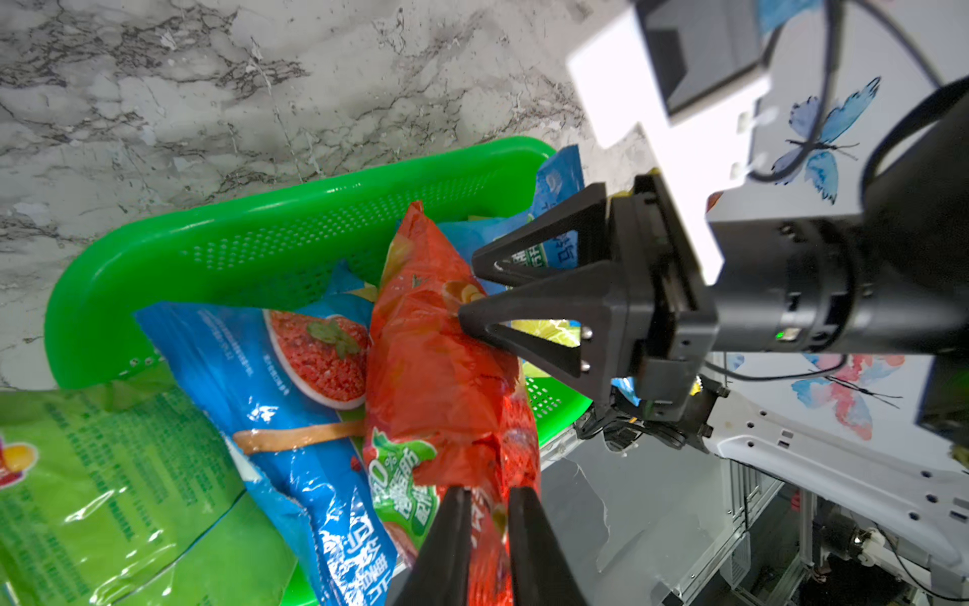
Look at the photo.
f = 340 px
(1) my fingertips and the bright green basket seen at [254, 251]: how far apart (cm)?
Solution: Something like 23.4 cm.
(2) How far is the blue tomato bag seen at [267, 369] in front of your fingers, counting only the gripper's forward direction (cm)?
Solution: Something like 4.7 cm.
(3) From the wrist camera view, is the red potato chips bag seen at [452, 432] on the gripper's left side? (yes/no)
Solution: yes
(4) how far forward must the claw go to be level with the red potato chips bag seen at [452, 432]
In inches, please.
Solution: About 0.9 in along the axis.
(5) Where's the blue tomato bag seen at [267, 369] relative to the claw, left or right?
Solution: For the blue tomato bag seen at [267, 369], it's left.
